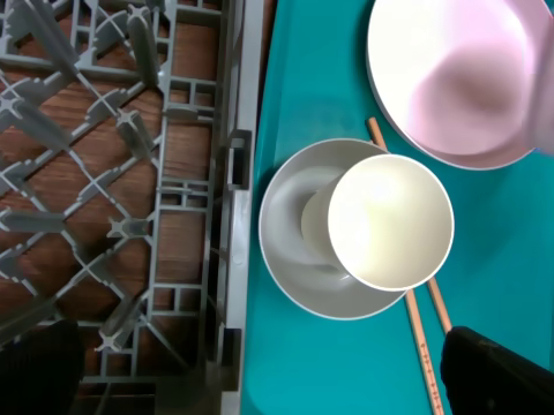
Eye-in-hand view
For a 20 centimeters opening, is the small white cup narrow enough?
Yep
